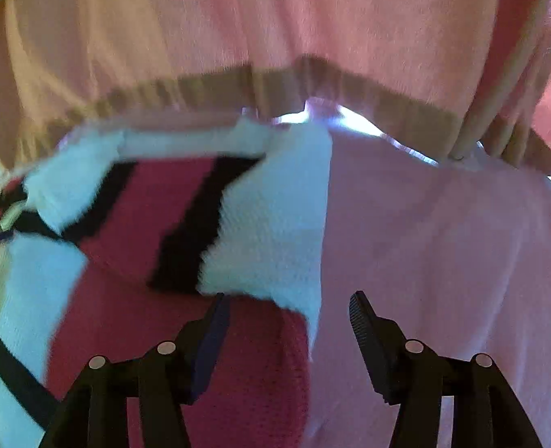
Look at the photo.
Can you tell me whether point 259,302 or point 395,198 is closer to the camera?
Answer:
point 259,302
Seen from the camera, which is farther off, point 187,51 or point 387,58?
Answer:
point 187,51
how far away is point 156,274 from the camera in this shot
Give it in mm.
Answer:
192
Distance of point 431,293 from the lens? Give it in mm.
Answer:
182
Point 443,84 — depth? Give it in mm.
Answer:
201
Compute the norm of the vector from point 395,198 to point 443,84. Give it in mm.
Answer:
151
